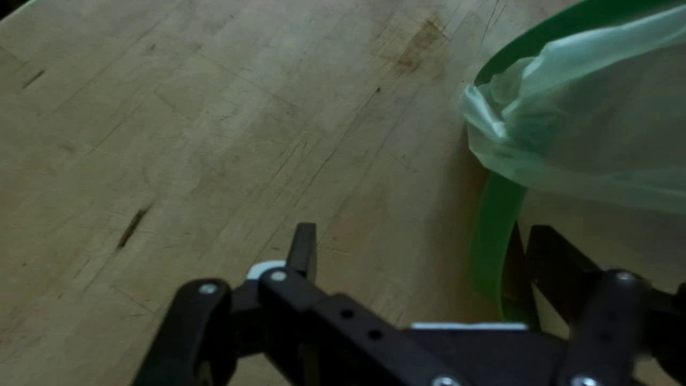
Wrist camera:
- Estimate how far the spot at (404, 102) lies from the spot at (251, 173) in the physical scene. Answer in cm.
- 11.6 cm
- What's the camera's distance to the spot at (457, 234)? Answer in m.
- 0.262 m
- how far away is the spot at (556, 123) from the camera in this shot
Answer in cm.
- 15.4 cm
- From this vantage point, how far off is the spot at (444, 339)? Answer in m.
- 0.091 m
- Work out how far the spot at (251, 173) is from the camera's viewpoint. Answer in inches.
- 8.4 in
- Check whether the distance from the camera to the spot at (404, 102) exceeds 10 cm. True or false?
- True
